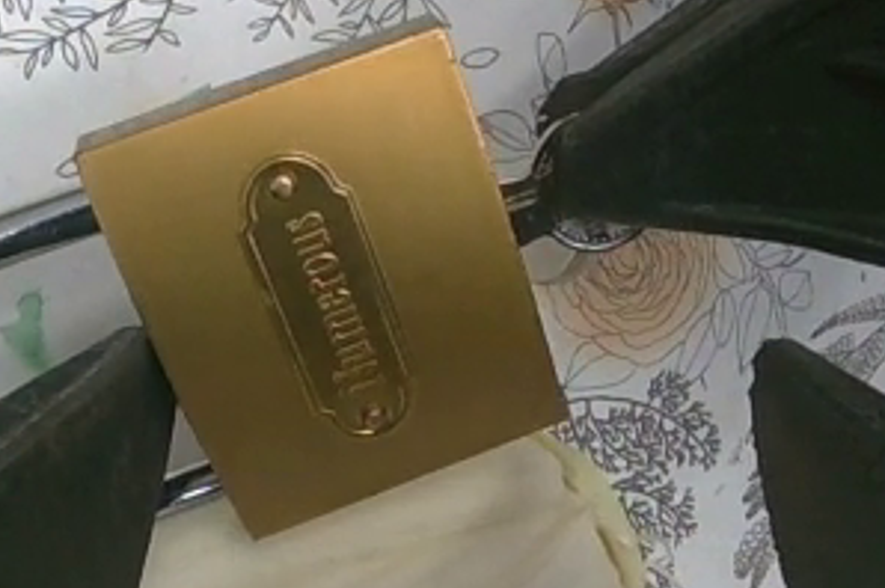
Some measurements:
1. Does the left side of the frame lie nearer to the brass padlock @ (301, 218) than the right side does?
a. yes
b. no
a
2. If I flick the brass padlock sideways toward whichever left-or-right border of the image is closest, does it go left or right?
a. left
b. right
a
